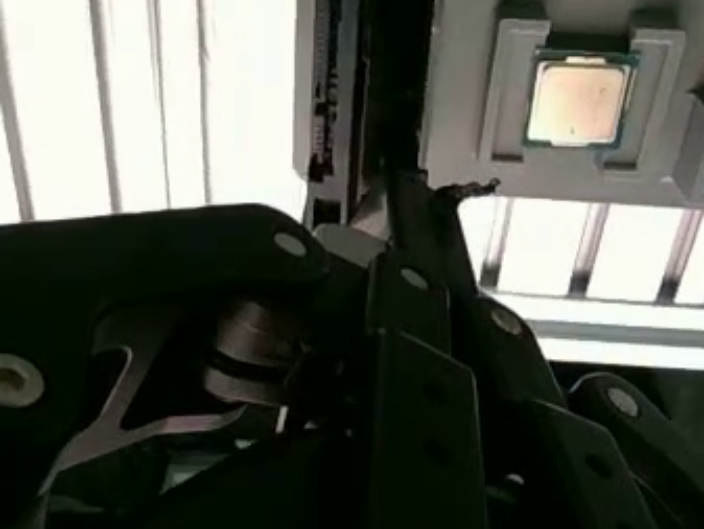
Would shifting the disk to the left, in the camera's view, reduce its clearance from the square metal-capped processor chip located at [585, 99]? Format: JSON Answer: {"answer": "no"}
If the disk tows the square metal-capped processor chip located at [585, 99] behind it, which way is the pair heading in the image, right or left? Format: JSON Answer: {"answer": "left"}
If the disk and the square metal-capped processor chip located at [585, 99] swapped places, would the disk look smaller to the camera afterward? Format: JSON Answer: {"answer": "yes"}
